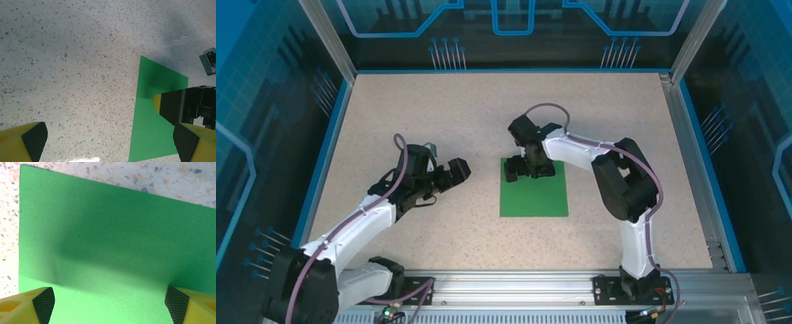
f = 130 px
required fingertip move to reach the bare sheet at (111,246) (centimeters; use signs: + is right and down and forward) ... +0.1, -3.2, +1.1
